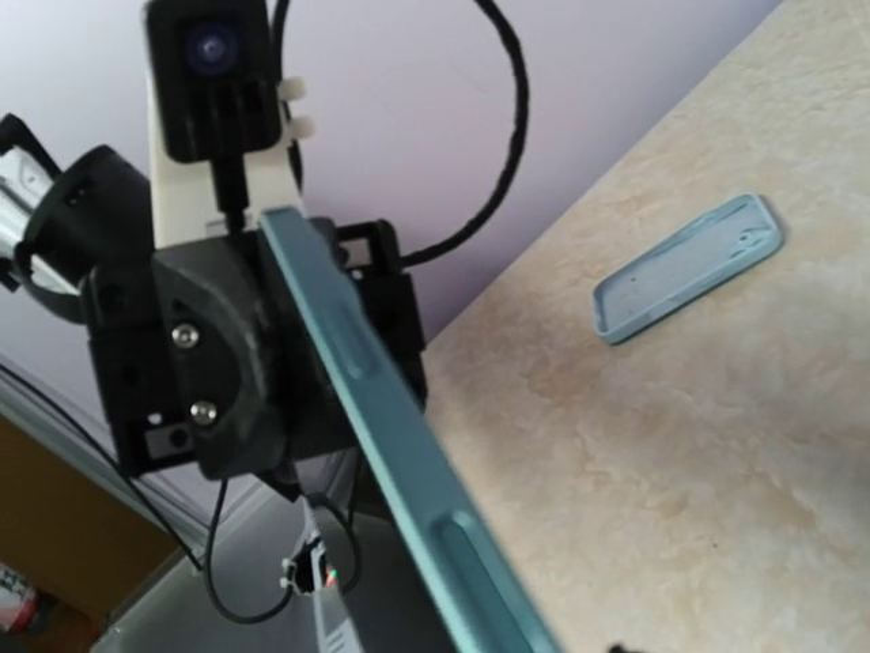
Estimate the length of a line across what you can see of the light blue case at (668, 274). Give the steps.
True span ≈ 15.2 cm
Edge pixels: (595, 317), (771, 214)
Apparent span = sqrt((771 - 595)^2 + (317 - 214)^2) = 204 px
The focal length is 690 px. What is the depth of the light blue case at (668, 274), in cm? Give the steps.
Depth = focal length * true span / apparent span = 690 * 15.2 / 204 = 51.4 cm
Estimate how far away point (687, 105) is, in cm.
67.3
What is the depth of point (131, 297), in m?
0.187
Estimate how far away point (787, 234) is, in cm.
44.3
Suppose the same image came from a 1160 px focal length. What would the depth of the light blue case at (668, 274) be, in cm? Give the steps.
Depth = focal length * true span / apparent span = 1160 * 15.2 / 204 = 86.4 cm
